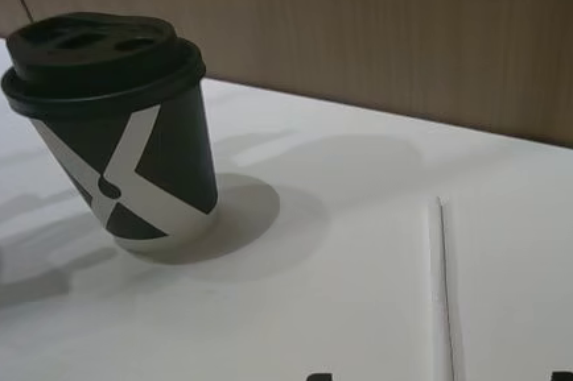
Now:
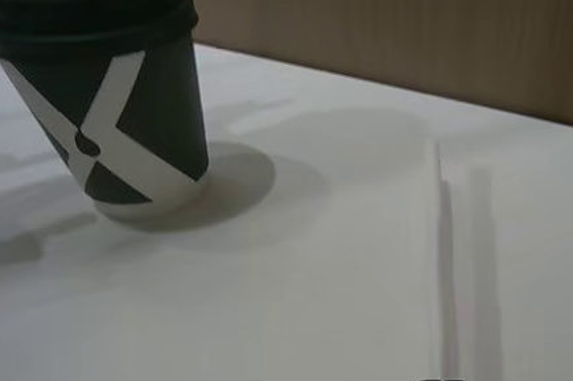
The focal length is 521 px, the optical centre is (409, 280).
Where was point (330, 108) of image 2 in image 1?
[330, 138]
